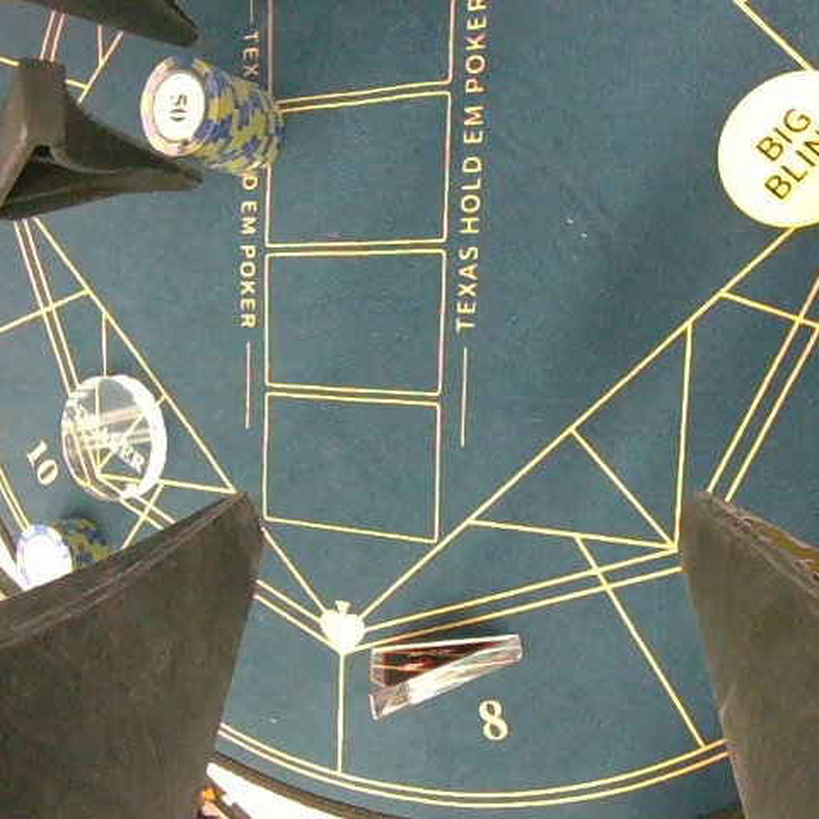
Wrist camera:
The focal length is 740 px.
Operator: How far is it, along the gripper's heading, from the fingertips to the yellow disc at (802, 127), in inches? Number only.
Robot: 5.9
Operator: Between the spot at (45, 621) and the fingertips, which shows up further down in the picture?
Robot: The spot at (45, 621).
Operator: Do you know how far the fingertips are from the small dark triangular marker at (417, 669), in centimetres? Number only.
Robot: 16.4
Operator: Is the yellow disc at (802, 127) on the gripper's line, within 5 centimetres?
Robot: No.
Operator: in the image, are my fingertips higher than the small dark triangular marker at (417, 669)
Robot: Yes.
